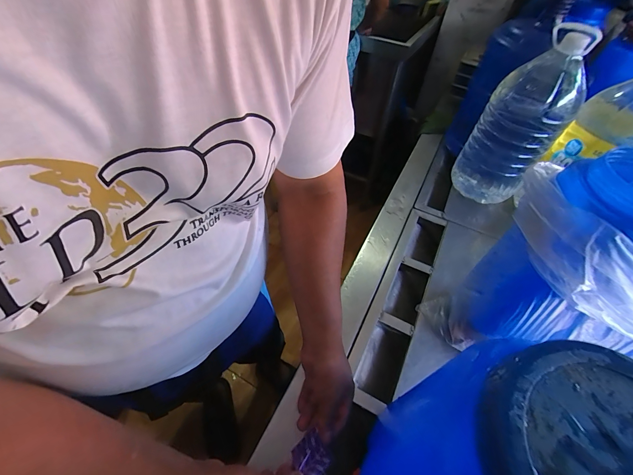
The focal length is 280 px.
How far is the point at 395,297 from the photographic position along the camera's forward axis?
73.2 centimetres

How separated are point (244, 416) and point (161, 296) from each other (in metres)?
1.053

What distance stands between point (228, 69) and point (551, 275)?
1.342 ft

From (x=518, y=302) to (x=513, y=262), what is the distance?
59mm

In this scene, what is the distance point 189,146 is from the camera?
0.636ft

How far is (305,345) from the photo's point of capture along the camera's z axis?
407 mm

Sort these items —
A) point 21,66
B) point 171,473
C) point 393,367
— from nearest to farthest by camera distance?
point 21,66 → point 171,473 → point 393,367

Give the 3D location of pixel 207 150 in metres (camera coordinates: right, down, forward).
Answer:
(-0.077, -0.062, 0.202)

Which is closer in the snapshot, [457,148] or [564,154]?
[564,154]

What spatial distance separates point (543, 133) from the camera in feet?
2.471

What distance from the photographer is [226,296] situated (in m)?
0.306

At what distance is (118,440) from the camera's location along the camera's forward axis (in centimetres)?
26.1

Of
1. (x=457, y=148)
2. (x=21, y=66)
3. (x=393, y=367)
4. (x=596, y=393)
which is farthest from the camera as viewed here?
(x=457, y=148)

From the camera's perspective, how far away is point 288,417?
0.529 metres

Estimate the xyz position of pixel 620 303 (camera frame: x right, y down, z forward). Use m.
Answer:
(0.340, 0.074, 0.319)

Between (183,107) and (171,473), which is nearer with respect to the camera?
(183,107)

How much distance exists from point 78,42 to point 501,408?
0.282 meters

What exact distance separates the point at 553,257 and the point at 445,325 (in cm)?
32.5

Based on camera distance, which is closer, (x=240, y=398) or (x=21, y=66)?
(x=21, y=66)

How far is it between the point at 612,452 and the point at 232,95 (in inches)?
11.28

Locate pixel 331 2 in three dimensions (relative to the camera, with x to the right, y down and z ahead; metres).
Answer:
(0.011, -0.164, 0.198)

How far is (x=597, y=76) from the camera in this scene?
77.1 cm

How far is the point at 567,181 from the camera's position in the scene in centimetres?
37.2
